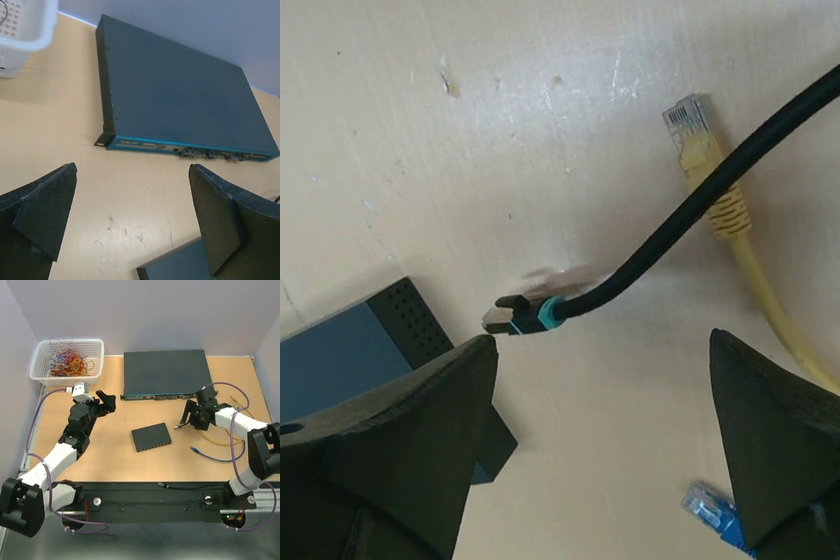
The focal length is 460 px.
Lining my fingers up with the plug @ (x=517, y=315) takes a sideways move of 0.033 metres to the left.
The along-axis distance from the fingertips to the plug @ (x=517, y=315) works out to 0.023 metres.
